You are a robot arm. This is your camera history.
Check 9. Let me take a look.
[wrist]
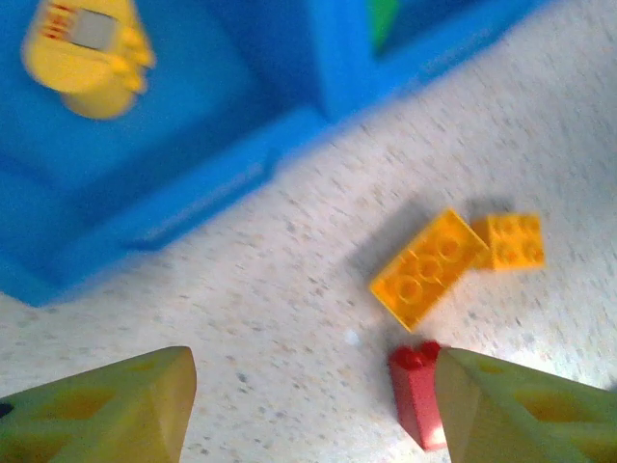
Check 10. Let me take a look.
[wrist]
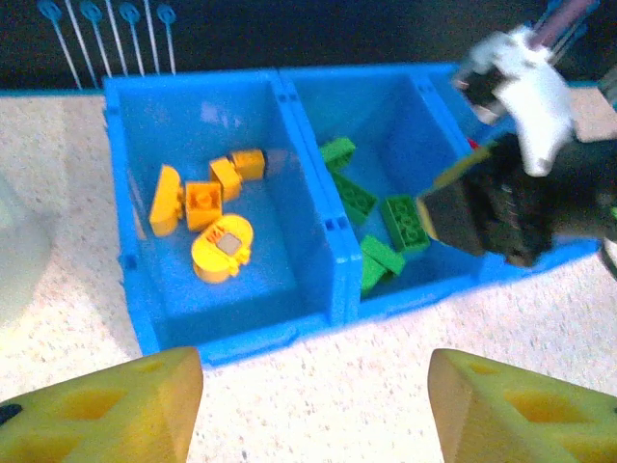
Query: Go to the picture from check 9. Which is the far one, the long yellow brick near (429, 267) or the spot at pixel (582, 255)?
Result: The spot at pixel (582, 255).
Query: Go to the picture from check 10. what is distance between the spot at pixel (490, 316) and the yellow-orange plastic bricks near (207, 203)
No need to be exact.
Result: 32 cm.
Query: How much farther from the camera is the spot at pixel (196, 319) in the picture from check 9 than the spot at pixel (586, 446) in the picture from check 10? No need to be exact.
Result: 14 cm.
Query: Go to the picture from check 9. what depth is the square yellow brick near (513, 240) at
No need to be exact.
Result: 21 cm.
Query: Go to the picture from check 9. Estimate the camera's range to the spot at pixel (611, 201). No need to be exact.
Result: 24 cm.
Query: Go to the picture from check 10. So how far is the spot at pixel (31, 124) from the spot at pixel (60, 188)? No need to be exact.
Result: 9 cm.
